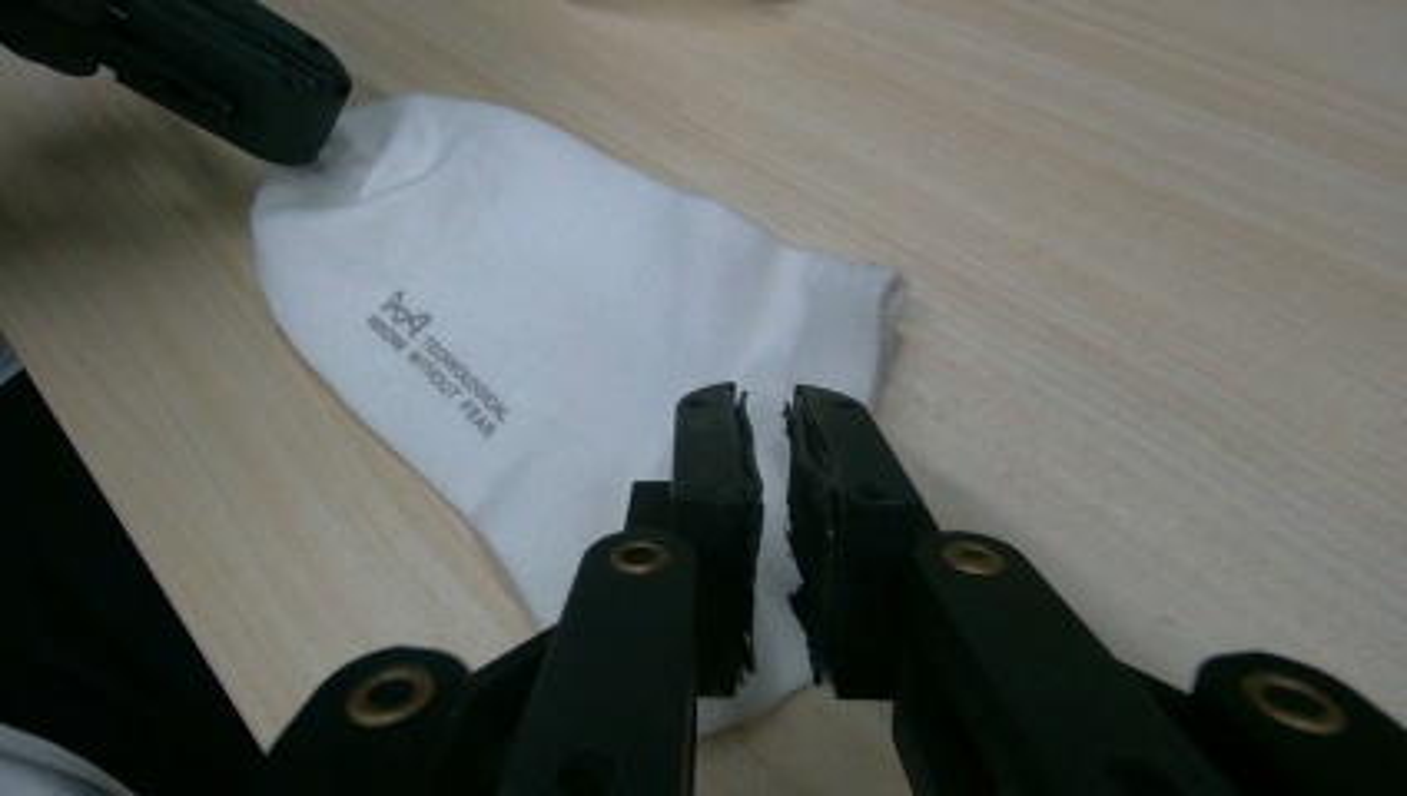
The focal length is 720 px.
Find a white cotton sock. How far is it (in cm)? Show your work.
Location: (516, 290)
Edge pixels: (488, 543), (643, 176)
Size in the image = sqrt((643 - 488)^2 + (543 - 176)^2) = 398 px
Physical size ≈ 8.6 cm
Depth = focal length * physical size / size in the image = 720 * 8.6 / 398 = 15.6 cm
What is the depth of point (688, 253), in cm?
14.9
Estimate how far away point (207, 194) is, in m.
0.195
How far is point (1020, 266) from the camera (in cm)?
13.9
